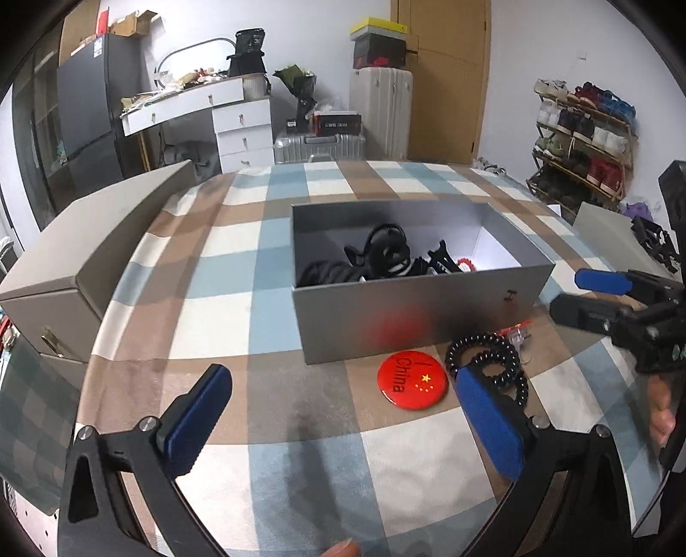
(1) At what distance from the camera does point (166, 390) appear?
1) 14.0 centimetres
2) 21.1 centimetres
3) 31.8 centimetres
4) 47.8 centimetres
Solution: 1
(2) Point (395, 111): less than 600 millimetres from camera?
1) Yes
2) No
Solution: 2
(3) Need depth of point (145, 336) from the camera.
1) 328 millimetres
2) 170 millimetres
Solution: 2
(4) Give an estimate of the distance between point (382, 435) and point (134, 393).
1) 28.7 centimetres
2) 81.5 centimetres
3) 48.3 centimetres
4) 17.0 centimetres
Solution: 4
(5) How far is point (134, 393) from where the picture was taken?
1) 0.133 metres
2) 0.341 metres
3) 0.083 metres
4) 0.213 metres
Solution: 1
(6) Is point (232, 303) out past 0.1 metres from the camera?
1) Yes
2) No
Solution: 1
